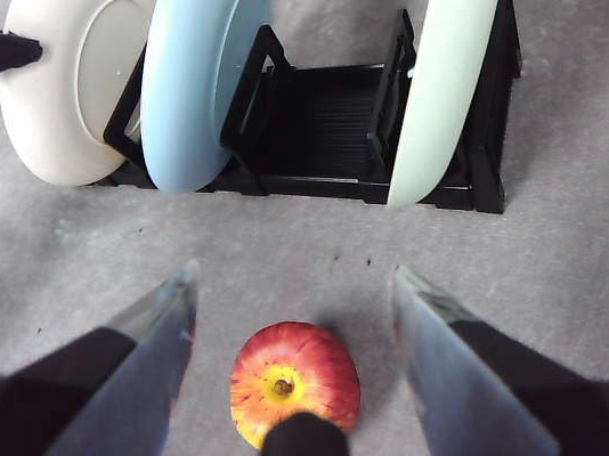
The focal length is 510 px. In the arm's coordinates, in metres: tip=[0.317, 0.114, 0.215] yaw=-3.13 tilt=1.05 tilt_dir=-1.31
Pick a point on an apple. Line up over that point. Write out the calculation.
Apple: pixel (293, 380)
Where the gripper would land: (437, 427)
Offset right in the picture ≈ -0.063 m
Offset up in the picture ≈ 0.017 m
Picture right, in the arm's axes = (cos(yaw), sin(yaw)) = (cos(-3.13), sin(-3.13)) = (-1.000, -0.012)
Picture up, in the arm's axes = (-sin(yaw), cos(yaw)) = (0.012, -1.000)
Move = offset right × picture right + offset up × picture up = -0.063 × (-1.000, -0.012) + 0.017 × (0.012, -1.000) = (0.063, -0.016) m
New position = tip + move = (0.317, 0.114) + (0.063, -0.016) = (0.380, 0.098) m
Distance to move = √(0.063² + (-0.016)²) = 0.065 m
Lined up before moving (within 0.02 m)? 0.065 ≥ 0.02, so no
